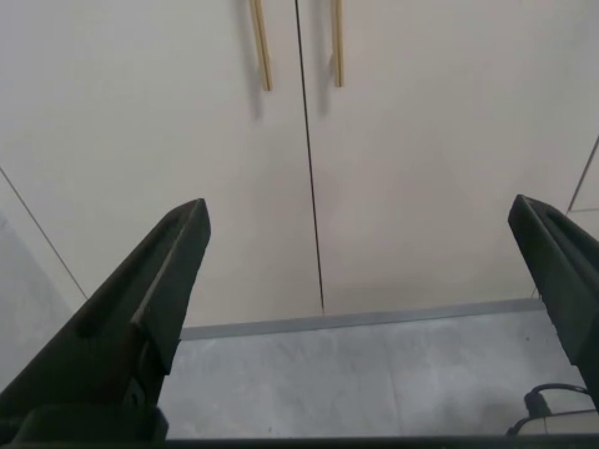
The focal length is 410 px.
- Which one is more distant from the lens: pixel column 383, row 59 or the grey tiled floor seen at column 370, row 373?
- the grey tiled floor seen at column 370, row 373
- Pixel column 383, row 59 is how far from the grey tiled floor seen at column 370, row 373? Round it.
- 23 inches
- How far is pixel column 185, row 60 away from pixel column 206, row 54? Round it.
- 1 inch
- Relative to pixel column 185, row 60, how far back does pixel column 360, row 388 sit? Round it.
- 12 inches
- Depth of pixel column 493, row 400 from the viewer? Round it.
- 28 inches
